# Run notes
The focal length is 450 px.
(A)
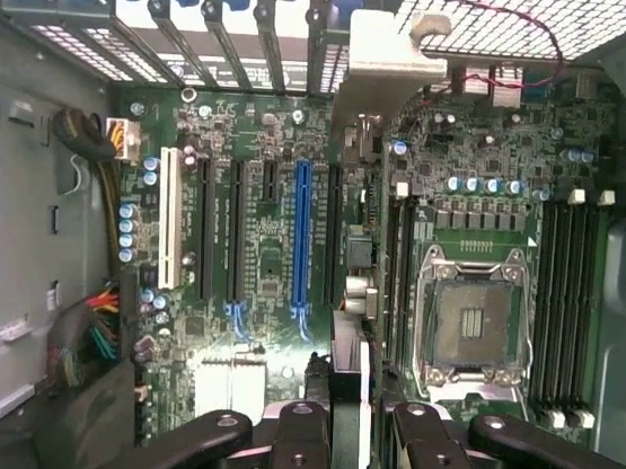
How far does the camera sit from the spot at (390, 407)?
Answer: 11.3 centimeters.
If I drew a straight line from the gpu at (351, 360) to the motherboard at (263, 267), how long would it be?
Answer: 16.0 centimeters.
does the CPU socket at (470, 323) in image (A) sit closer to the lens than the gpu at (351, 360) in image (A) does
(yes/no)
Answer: No.
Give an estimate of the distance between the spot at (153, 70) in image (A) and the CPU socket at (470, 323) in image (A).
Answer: 24.8 centimeters.
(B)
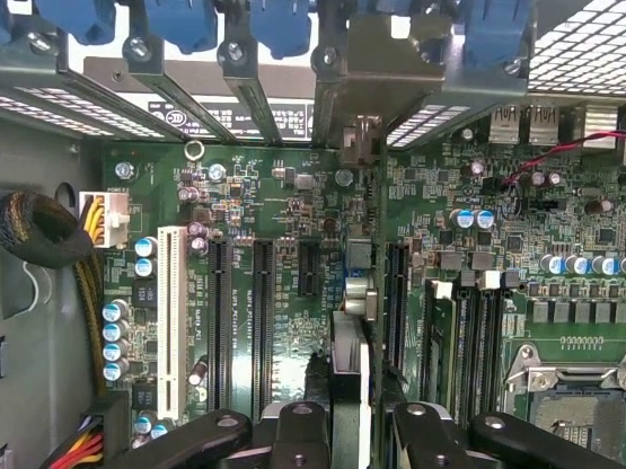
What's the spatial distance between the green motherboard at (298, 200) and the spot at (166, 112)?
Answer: 7.5 centimeters.
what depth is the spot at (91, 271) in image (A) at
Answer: 26.4 centimeters.
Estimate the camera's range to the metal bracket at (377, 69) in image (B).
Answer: 9.5 centimeters.
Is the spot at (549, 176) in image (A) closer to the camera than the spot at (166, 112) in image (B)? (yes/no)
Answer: No.
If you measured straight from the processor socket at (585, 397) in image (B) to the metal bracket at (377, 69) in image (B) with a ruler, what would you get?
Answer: 20.5 centimeters.
